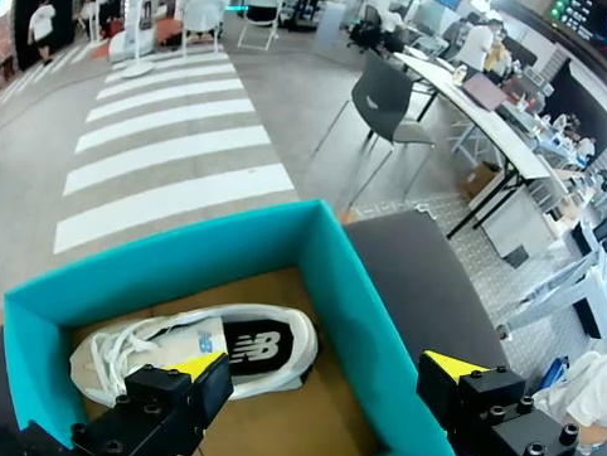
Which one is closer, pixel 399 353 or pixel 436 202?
pixel 399 353

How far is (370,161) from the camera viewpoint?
1.850 meters

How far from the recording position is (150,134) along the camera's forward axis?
156.7 cm

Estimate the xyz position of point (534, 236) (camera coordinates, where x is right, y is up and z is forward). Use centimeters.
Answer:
(161.0, 0.0, 134.3)

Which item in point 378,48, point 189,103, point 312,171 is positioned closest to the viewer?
point 312,171

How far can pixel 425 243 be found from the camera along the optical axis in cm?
46.1

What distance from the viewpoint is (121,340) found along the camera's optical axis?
187 mm

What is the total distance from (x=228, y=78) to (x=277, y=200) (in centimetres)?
158.2

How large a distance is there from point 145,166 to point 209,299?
145.6 centimetres

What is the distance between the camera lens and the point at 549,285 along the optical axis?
4.091 ft

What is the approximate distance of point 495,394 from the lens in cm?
5.3

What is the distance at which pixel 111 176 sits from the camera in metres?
1.312

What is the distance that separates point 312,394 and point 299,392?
0.018 metres

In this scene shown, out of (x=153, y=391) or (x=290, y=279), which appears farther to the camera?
(x=290, y=279)

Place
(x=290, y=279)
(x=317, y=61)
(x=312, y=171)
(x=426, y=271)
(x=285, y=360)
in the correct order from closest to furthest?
(x=285, y=360), (x=290, y=279), (x=426, y=271), (x=312, y=171), (x=317, y=61)

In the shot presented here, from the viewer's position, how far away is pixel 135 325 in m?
0.195

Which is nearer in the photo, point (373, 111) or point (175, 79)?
point (373, 111)

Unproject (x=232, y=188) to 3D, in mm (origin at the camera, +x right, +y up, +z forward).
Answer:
(-392, 223, 1421)

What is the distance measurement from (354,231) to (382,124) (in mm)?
999

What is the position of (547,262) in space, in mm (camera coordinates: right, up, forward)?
(2434, -260, 1811)

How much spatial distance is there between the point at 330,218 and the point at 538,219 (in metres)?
1.869

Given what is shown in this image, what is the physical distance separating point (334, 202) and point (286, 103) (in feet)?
3.546

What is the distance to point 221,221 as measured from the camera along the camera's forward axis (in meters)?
0.231
